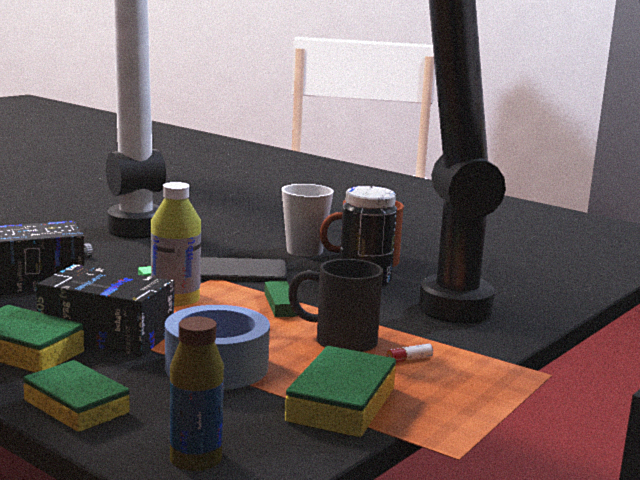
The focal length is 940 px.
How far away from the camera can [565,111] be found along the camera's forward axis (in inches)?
153.46

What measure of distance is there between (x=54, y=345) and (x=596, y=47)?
3308 mm

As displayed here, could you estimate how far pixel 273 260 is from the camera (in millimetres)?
1283

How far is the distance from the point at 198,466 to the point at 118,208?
698 millimetres

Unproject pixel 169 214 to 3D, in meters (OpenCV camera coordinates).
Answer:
(-0.175, -0.030, 1.097)

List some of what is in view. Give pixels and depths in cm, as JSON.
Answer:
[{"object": "mug", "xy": [344, 303], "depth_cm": 99.9}, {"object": "jar", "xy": [369, 227], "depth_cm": 119.0}]

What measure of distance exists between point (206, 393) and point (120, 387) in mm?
136

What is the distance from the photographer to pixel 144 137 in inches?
53.43

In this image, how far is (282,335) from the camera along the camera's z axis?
3.449 ft

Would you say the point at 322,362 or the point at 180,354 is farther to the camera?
the point at 322,362

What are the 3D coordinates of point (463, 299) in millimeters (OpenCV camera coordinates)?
(168, 70, 1103)

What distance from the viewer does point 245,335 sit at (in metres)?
0.92

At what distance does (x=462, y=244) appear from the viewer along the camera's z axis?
1103 millimetres

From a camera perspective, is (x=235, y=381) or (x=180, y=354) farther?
(x=235, y=381)

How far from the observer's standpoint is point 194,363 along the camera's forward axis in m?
0.75

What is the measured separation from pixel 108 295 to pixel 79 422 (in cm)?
18.5

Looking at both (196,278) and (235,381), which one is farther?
(196,278)

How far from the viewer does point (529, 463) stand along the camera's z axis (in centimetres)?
215.0
